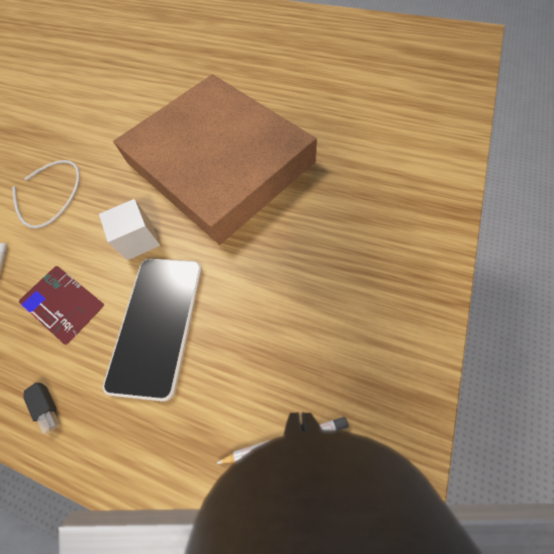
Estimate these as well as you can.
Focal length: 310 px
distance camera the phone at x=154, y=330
roughly 31.3 centimetres
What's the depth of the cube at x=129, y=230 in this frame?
roughly 32.7 centimetres
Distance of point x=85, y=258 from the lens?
roughly 36.4 centimetres
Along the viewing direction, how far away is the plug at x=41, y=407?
roughly 28.7 centimetres
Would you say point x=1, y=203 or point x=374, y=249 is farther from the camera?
point x=1, y=203
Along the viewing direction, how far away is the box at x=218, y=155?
roughly 36.5 centimetres
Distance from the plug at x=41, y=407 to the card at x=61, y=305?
roughly 10.5 centimetres
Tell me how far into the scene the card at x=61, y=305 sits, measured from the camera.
roughly 34.0 centimetres
